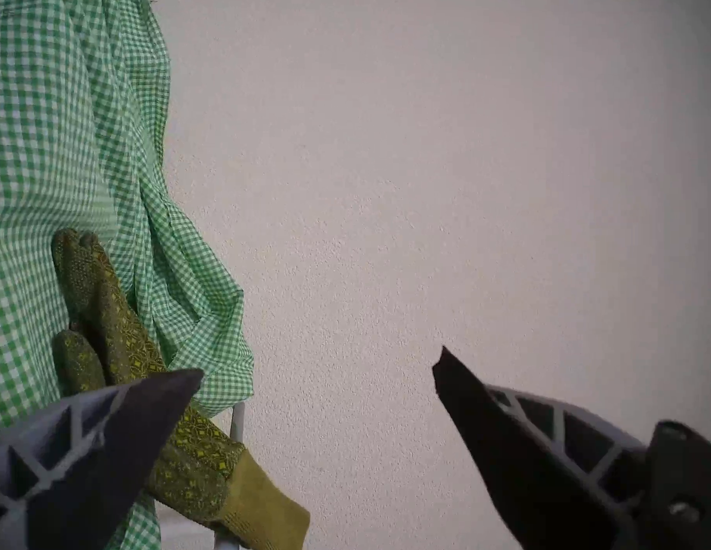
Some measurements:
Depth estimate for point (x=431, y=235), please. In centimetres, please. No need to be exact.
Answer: 56 cm.
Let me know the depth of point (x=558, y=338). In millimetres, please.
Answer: 626 mm.
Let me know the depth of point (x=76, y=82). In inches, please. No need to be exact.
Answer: 6 in.
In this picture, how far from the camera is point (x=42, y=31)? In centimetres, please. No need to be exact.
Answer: 14 cm.
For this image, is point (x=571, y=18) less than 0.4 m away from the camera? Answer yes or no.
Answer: No.
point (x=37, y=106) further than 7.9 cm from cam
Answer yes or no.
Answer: Yes.
